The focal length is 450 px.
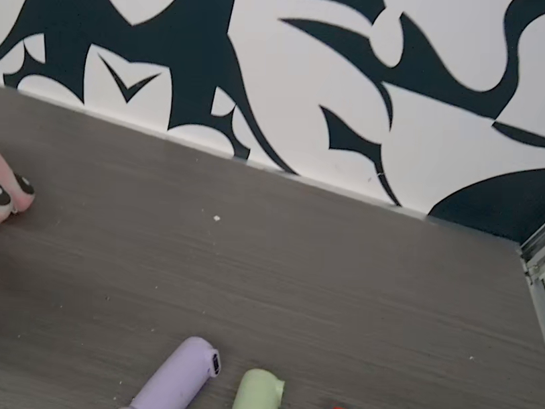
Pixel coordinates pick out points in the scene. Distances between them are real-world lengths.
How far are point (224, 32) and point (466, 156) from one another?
32.9 cm

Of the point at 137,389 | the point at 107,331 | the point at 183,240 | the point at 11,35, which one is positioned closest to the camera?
the point at 137,389

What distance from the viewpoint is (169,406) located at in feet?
1.051

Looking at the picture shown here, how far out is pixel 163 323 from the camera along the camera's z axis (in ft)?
1.347

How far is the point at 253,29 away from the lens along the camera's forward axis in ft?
1.759

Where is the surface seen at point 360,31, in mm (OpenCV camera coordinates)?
(88, -168, 533)

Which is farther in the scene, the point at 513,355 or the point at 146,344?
the point at 513,355

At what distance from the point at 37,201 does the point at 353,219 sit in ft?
1.248

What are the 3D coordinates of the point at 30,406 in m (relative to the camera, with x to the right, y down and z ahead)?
(-0.197, 0.153, 0.324)

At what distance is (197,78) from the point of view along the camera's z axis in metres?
0.574

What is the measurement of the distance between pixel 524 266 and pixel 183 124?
0.473 meters

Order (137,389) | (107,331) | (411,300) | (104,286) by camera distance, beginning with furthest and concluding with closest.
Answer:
1. (411,300)
2. (104,286)
3. (107,331)
4. (137,389)

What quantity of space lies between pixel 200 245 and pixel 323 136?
0.221 m

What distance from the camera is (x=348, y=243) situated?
561 millimetres

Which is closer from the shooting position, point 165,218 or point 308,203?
point 165,218

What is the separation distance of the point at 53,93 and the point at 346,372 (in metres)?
0.503

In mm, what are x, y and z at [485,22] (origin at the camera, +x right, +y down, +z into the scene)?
(207, -166, 523)

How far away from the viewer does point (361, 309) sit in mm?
495

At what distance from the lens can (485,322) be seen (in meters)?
0.534

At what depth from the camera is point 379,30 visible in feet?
1.741

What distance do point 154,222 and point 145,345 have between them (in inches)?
5.84

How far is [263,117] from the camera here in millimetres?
599
